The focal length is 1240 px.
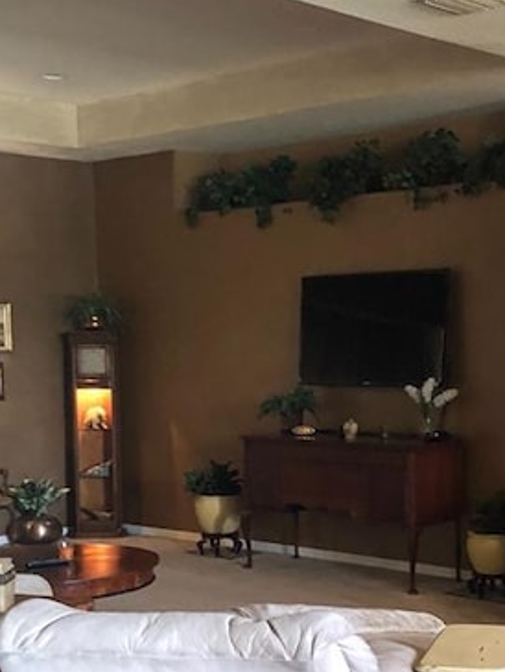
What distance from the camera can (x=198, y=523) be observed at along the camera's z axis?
28.8 feet

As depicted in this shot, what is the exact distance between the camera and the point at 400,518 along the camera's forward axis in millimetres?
7211

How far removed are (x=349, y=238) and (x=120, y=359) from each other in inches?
96.4

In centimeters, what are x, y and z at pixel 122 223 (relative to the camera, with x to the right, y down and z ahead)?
(-98, -84, 968)

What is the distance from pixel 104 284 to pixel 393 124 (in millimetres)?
2933

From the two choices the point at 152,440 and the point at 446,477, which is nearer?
the point at 446,477

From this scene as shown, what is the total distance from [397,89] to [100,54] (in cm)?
177

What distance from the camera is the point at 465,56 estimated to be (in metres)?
6.63

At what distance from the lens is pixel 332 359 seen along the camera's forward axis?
26.6 ft

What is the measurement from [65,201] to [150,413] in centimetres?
173

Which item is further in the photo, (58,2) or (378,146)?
(378,146)

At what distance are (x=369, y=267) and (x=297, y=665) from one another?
503 cm

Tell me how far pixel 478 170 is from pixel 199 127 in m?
1.98

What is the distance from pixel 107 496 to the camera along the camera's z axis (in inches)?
371

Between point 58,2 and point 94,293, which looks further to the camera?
point 94,293

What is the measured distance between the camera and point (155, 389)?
9.52m

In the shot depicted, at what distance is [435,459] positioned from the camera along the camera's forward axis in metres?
7.25

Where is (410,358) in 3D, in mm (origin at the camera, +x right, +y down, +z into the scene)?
(976, 139, 7652)

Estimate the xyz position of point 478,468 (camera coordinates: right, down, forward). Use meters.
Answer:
(1.37, 0.80, 7.40)

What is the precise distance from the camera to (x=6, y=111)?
8.90 metres

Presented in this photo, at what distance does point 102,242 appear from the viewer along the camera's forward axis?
9853mm

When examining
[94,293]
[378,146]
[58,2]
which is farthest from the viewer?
[94,293]

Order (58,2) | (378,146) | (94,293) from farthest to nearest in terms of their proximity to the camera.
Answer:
(94,293) → (378,146) → (58,2)
